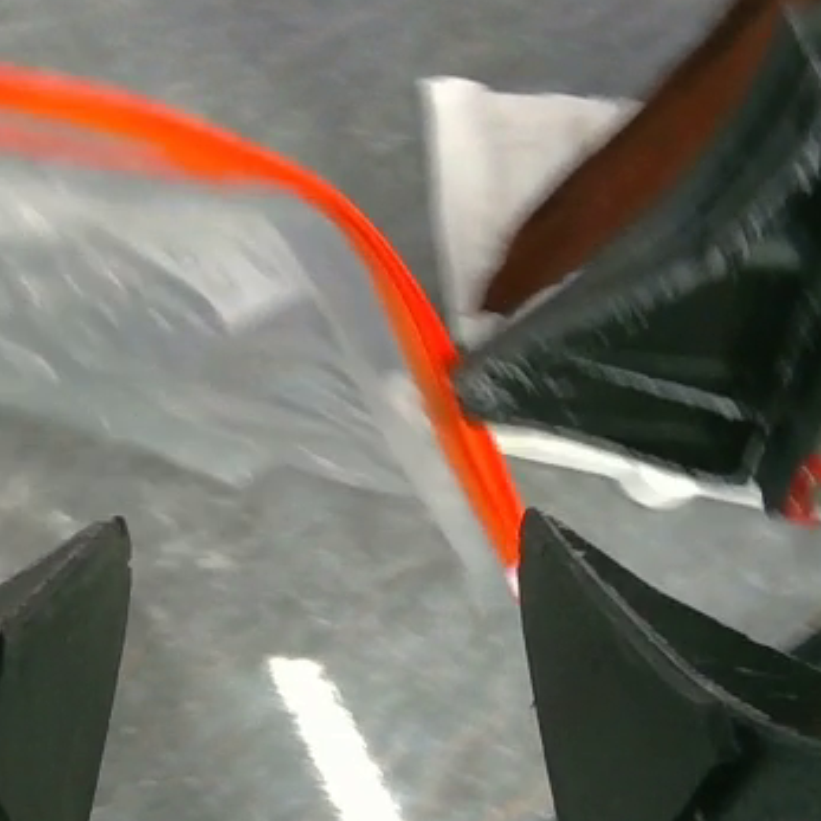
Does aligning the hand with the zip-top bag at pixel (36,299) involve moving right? no
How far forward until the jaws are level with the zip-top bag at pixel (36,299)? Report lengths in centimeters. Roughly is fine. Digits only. 29
